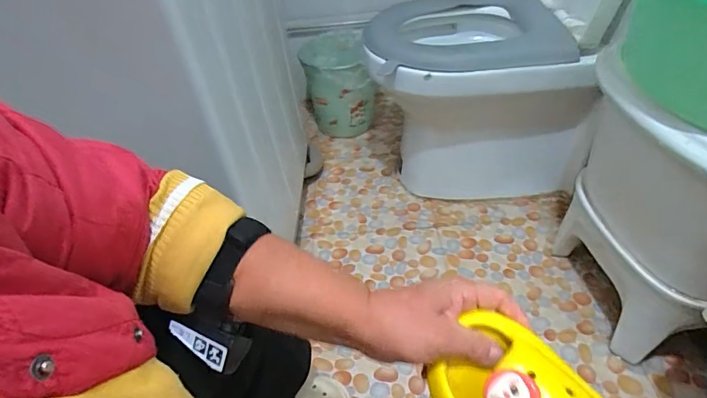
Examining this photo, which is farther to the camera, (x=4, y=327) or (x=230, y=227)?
(x=230, y=227)

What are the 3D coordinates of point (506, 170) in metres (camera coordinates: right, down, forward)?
(0.368, -0.069, 1.051)

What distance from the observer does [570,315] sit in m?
0.848

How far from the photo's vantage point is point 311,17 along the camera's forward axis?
4.101ft

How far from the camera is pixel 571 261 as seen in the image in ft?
3.091

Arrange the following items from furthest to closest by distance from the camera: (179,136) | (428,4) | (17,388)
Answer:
(428,4)
(179,136)
(17,388)

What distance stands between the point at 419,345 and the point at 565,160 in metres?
0.828

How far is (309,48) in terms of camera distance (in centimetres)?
127.0

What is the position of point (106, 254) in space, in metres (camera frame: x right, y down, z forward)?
(-0.164, 0.037, 0.288)

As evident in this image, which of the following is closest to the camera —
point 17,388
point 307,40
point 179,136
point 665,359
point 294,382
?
point 17,388

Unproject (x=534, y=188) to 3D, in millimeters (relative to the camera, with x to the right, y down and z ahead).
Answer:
(447, -25, 1076)

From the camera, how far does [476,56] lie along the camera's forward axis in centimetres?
81.3

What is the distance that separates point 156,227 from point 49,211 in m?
0.088

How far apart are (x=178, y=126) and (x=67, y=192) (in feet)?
1.080

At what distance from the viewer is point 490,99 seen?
2.826 feet

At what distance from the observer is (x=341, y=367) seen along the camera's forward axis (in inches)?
31.54

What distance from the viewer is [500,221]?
3.420 feet

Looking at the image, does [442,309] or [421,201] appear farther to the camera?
[421,201]

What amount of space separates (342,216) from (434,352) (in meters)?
0.776

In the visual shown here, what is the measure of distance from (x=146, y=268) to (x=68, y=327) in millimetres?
129

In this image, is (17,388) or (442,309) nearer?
(17,388)

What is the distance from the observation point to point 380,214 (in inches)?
42.76

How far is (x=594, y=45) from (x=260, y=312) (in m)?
0.813
